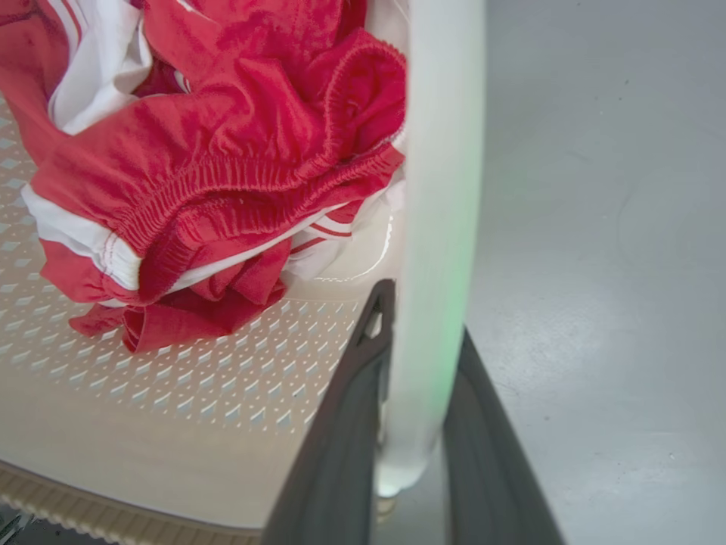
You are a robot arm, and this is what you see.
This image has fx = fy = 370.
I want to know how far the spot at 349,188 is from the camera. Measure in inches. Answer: Estimated at 8.1 in.
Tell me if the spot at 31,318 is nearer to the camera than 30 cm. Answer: Yes
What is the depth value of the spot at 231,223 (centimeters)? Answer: It's about 19.1 cm away.
